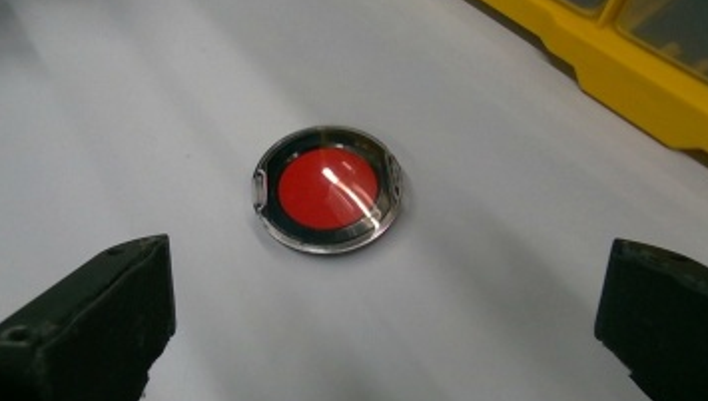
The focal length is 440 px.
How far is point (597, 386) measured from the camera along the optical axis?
14.3 cm

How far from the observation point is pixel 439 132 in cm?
20.3

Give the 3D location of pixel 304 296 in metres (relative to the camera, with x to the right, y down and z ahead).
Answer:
(-0.019, 0.036, 0.159)

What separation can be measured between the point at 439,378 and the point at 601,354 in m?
0.056

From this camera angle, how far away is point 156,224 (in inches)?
6.92

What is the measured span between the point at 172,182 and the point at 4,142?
91 millimetres

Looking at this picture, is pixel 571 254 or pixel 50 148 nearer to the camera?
pixel 571 254

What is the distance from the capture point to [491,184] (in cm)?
18.7

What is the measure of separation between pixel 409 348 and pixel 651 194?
12.3 cm

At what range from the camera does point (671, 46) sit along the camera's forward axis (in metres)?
0.189

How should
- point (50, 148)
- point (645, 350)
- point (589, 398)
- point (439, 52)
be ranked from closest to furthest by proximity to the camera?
point (645, 350), point (589, 398), point (50, 148), point (439, 52)

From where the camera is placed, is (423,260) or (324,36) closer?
(423,260)

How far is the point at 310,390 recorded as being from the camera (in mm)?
141

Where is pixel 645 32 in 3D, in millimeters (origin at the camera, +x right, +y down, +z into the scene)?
(126, -73, 194)

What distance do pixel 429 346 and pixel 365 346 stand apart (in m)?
0.022

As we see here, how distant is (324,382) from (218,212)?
0.081 metres

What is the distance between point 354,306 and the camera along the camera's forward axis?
15.7 centimetres

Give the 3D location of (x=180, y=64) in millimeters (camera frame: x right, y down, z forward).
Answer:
(-92, -72, 229)

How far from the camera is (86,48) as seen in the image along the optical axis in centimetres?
23.8

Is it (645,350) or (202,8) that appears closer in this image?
(645,350)

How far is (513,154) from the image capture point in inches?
7.69

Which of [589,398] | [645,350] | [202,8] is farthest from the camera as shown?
[202,8]

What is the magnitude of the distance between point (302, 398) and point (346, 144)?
0.102 metres
